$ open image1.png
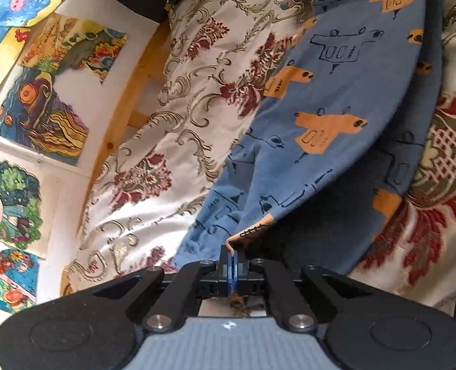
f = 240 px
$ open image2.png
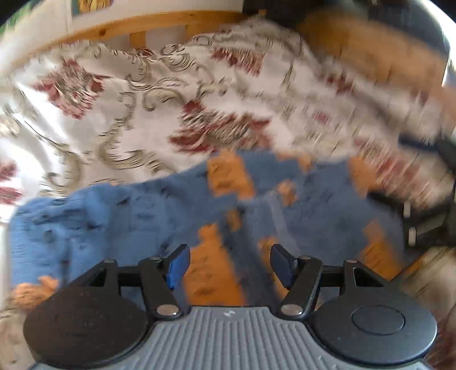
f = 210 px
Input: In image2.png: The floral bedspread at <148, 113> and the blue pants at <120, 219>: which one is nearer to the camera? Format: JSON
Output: {"estimate": "blue pants"}
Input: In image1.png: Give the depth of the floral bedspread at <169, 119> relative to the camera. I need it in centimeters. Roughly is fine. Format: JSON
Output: {"estimate_cm": 51}
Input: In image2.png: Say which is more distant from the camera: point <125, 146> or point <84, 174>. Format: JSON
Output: {"estimate": "point <125, 146>"}
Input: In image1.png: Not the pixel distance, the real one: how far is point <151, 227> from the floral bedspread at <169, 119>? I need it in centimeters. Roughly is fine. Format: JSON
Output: {"estimate_cm": 25}
